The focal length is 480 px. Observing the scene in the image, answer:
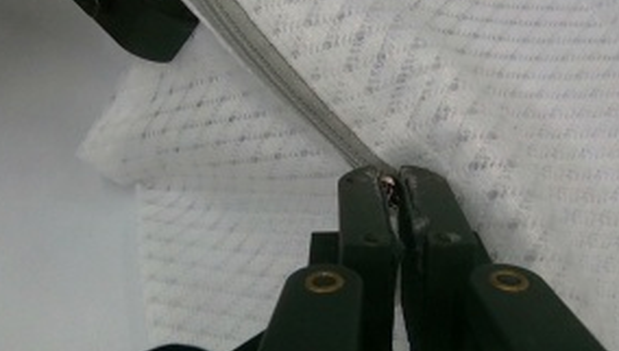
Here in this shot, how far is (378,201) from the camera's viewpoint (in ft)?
0.284

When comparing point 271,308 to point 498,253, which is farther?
point 271,308

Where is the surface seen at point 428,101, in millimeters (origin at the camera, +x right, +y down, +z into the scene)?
(25, -16, 98)

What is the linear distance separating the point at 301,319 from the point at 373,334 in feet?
0.063

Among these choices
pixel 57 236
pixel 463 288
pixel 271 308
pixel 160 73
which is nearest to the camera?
pixel 463 288

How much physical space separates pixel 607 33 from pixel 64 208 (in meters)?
0.190

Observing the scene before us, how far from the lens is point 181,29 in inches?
4.75

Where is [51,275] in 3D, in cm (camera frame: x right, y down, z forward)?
(-8.7, 3.4, 16.9)

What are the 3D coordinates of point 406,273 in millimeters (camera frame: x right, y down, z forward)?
(18, 18, 83)

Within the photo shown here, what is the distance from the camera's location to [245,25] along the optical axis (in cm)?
10.1

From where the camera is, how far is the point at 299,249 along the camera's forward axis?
0.425 feet

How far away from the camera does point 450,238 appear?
0.239 feet

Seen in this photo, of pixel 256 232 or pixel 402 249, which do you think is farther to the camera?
pixel 256 232

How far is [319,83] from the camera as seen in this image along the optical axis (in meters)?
0.102

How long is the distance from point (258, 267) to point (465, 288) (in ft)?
0.252

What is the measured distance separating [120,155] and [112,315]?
51 mm

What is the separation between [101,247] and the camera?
0.545 feet

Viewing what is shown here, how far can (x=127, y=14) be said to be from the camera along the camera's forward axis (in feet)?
0.414

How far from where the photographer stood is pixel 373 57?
0.100m

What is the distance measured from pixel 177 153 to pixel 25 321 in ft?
0.254

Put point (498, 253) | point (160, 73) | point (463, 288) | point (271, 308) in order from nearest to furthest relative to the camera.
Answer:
point (463, 288), point (498, 253), point (271, 308), point (160, 73)

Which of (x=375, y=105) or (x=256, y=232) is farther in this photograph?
(x=256, y=232)

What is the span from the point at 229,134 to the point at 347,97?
0.143 feet
